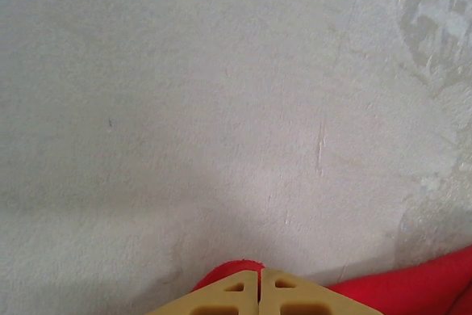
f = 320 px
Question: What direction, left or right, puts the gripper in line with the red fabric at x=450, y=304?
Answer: I'm going with right.

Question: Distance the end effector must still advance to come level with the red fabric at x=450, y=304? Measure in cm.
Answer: 5.4 cm ahead.

